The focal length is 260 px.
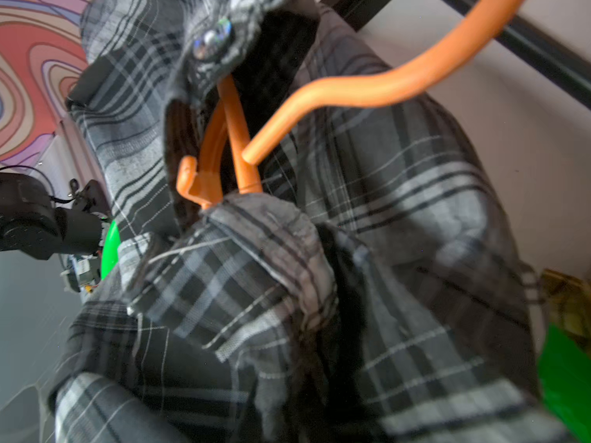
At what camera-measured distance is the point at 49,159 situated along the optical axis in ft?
1.735

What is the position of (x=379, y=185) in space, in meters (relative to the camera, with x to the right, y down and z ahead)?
(0.031, -0.013, 0.099)

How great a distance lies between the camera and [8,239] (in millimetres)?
286

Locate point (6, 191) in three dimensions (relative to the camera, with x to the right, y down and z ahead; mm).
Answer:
(-333, -32, 288)

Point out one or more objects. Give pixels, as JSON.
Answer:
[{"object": "grey plaid shirt", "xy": [369, 234]}]

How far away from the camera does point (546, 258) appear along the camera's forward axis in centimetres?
20.9

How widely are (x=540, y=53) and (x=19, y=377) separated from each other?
79.6 cm

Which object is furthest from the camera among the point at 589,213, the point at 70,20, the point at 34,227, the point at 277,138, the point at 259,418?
the point at 70,20

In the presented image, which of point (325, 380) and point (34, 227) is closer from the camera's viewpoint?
point (325, 380)

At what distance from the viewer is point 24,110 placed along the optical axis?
1.617ft

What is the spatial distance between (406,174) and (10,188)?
16.58 inches

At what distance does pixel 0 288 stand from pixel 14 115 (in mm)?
328

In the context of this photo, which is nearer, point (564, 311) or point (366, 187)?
point (366, 187)

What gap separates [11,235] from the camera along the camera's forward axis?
286 mm

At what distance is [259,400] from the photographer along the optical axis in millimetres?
61

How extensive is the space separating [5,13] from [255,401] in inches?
26.33

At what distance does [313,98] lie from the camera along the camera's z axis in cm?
7.5
